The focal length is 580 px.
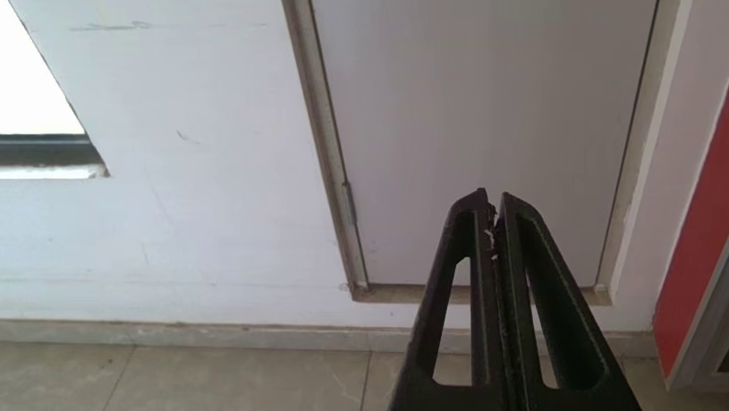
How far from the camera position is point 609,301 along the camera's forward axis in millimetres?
1187

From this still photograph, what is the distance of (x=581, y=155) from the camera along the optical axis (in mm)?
989

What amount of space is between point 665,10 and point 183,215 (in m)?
0.93

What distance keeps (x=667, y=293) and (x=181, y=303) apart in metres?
1.07

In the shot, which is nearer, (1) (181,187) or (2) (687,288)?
(2) (687,288)

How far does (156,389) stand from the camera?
4.706ft

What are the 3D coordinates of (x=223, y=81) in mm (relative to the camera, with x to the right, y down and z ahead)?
(-217, -196, 974)

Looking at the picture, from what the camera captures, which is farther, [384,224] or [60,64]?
[384,224]

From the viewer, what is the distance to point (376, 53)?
36.35 inches

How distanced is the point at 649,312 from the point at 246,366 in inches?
37.12

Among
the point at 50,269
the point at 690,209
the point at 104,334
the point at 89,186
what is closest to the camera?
the point at 690,209

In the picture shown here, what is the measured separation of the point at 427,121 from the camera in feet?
3.26

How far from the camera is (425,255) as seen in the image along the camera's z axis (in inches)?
48.09

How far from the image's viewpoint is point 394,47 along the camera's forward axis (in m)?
0.91

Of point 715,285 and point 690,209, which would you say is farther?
point 690,209

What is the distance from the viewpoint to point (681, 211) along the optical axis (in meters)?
0.98

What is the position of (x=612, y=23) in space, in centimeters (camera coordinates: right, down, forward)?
(36.4, -26.7, 82.5)

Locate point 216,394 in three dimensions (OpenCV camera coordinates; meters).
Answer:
(-0.339, 0.440, 1.397)

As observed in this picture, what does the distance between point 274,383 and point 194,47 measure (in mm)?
798

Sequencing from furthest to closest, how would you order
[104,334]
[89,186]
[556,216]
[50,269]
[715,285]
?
[104,334], [50,269], [89,186], [556,216], [715,285]

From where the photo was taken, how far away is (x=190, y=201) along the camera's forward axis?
1.18 meters

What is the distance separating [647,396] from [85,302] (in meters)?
1.33

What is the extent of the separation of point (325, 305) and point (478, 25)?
0.73m
